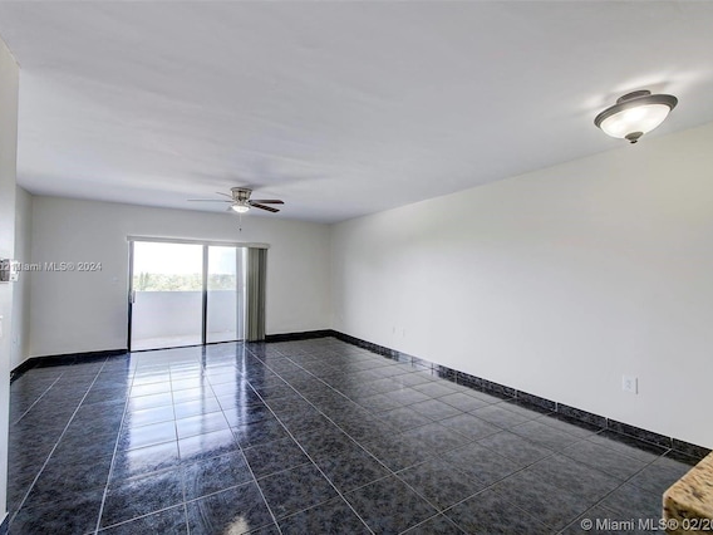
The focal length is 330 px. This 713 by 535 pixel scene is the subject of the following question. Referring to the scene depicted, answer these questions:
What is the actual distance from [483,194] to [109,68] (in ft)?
12.4

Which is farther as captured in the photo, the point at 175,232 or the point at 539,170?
the point at 175,232

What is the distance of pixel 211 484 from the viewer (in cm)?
211

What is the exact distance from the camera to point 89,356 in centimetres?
492

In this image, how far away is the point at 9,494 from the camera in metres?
1.92

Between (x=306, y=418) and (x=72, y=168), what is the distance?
12.1 ft

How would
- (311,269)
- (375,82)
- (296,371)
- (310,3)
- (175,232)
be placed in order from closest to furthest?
(310,3), (375,82), (296,371), (175,232), (311,269)

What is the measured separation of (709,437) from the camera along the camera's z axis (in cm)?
251

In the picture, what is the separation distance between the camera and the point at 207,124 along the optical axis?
246cm

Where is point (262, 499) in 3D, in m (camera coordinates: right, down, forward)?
(-0.58, 1.43, 1.99)

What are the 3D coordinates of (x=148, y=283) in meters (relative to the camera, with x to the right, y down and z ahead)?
(-3.69, 0.28, 5.62)

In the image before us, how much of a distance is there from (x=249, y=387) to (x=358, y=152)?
295 cm

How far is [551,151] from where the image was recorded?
305 cm

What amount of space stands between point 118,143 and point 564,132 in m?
3.74

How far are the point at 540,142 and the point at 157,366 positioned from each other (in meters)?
5.41

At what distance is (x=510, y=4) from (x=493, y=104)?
0.86 meters

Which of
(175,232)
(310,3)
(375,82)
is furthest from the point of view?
(175,232)

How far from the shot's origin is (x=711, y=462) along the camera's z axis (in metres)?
0.68

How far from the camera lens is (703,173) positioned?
2.56 meters

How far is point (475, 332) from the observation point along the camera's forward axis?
4176mm

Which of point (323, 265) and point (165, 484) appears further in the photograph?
point (323, 265)

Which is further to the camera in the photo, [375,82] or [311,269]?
[311,269]

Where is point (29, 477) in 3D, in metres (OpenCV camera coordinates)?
(-2.18, 1.40, 2.08)
